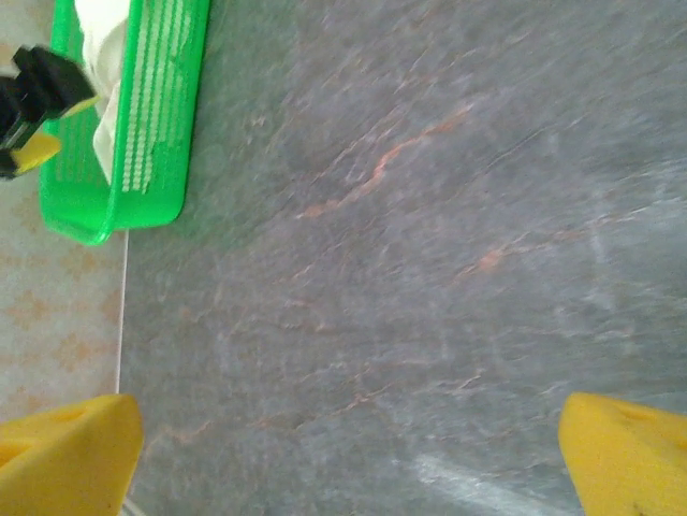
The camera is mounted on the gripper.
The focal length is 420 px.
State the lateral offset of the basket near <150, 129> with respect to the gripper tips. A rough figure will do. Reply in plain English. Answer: Roughly 0.21 m left.
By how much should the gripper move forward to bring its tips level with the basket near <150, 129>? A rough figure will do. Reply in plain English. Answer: About 0.39 m.
